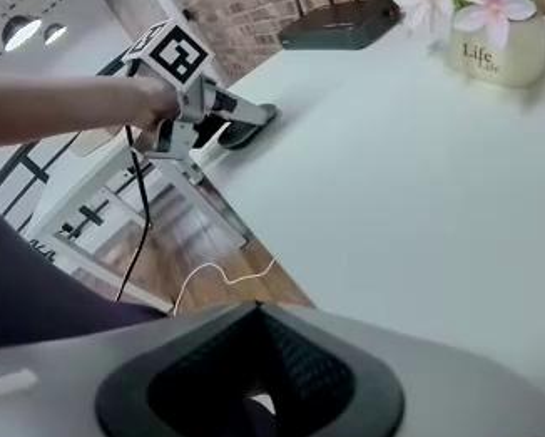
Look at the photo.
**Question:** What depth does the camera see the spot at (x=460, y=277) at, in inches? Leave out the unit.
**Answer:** 6.1

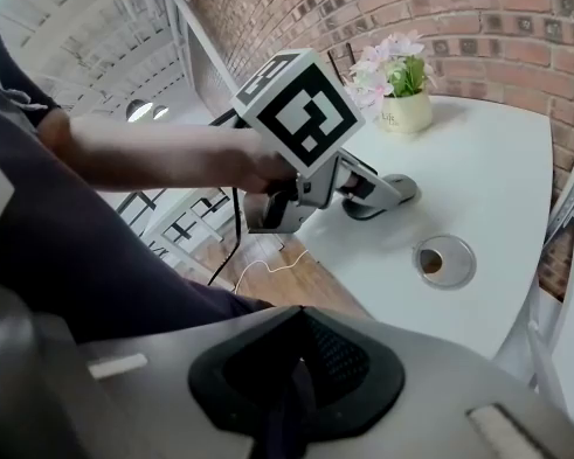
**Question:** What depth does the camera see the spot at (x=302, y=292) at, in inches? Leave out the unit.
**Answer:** 40.9

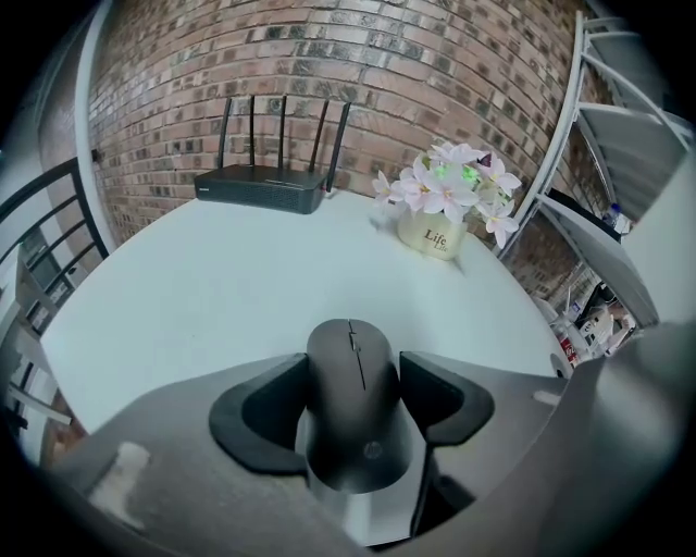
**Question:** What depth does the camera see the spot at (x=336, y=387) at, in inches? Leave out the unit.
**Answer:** 3.7

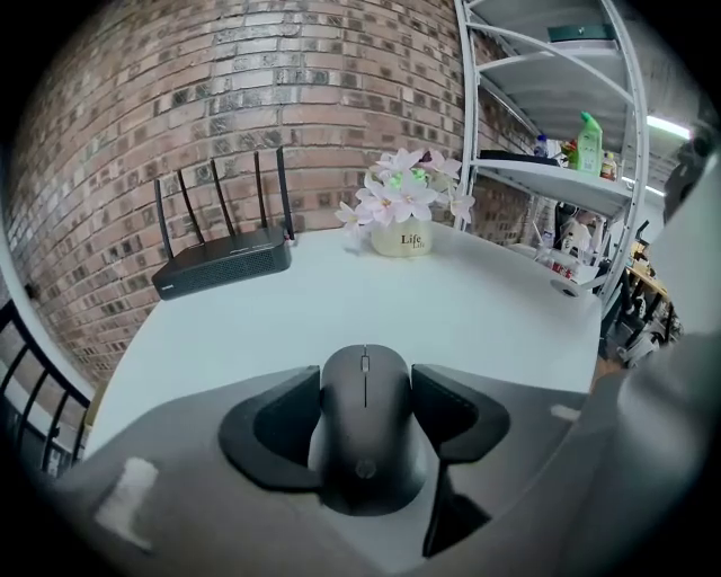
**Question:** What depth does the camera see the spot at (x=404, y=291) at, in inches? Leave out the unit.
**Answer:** 8.6

